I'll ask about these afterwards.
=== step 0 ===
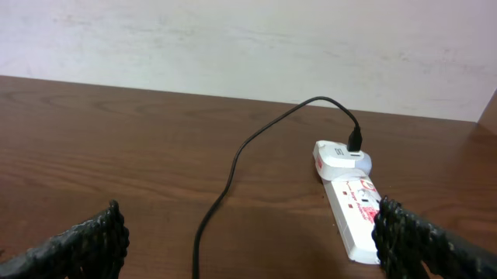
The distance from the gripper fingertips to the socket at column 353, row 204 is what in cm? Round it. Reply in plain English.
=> The fingertips are 25cm from the socket at column 353, row 204.
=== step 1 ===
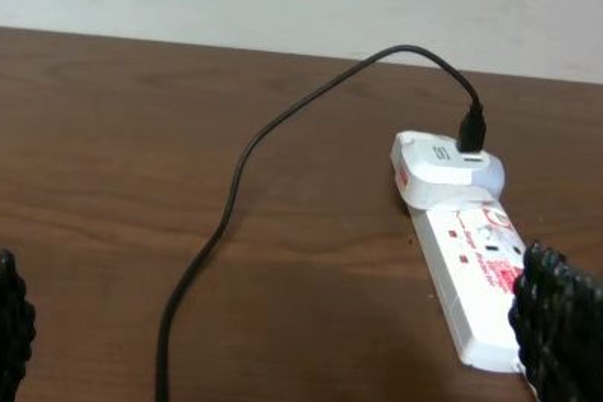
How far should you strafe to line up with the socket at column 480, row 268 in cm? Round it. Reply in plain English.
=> 13cm to the right to line up with the socket at column 480, row 268.
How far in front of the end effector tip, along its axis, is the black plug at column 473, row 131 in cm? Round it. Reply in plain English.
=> The black plug at column 473, row 131: 24cm.
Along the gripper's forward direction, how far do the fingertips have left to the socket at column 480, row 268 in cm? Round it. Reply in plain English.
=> Roughly 17cm.
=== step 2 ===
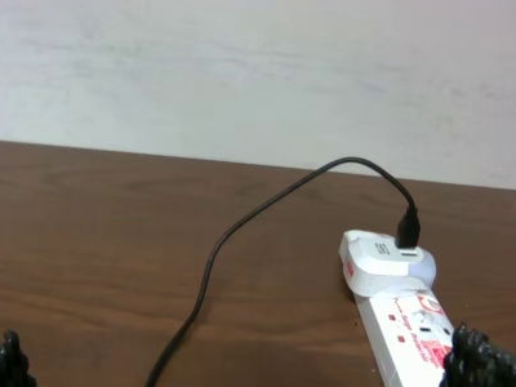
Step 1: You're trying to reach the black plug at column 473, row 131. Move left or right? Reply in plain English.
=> I'm going with right.
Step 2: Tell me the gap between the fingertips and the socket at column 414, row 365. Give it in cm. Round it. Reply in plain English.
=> Around 23cm to the socket at column 414, row 365.
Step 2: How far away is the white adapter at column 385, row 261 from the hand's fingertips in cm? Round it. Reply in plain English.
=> It measures 27cm.
